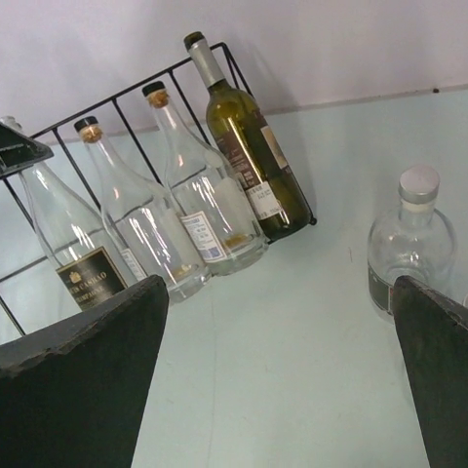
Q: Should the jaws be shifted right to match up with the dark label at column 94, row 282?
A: no
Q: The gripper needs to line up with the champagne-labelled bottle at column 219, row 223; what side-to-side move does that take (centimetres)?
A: left by 7.4 cm
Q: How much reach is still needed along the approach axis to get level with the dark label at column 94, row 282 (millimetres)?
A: roughly 202 mm
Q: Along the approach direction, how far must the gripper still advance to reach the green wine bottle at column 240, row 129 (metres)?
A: roughly 0.372 m
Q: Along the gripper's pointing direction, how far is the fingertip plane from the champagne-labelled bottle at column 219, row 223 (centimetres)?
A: roughly 26.6 cm
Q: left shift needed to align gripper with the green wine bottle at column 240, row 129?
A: yes
